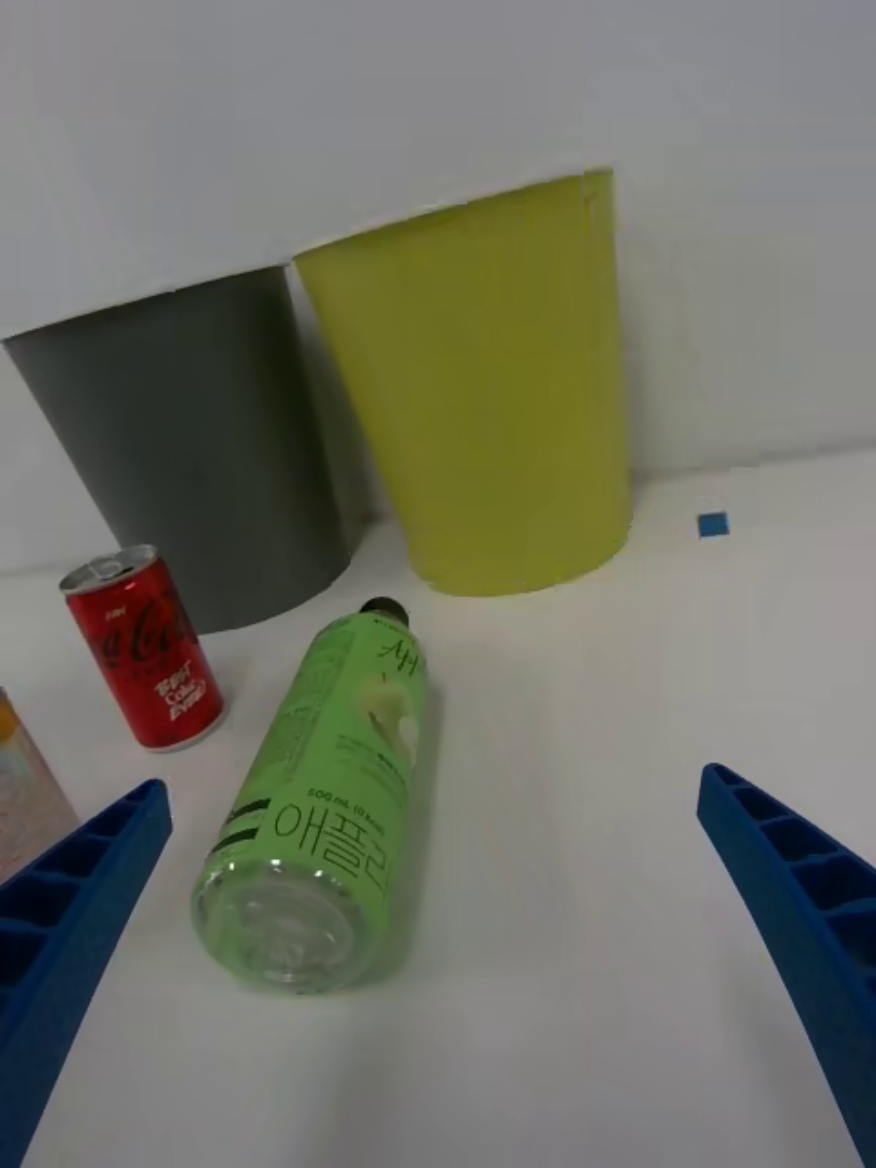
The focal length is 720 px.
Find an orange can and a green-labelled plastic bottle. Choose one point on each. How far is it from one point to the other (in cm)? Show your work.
Orange can: pixel (28, 789), depth ≈ 29.2 cm
Green-labelled plastic bottle: pixel (334, 807), depth ≈ 23.4 cm
Gap in the image plane ≈ 13.5 cm
Depth gap = 29.2 - 23.4 = 5.8 cm
Distance = sqrt(gap in the image plane^2 + depth gap^2) = sqrt(13.5^2 + 5.8^2) = 14.7 cm
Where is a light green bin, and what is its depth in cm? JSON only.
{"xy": [482, 382], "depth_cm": 39.8}
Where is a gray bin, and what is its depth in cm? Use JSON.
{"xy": [192, 448], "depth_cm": 46.4}
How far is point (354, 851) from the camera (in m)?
0.224
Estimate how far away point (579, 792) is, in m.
0.296
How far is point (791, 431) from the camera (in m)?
0.554
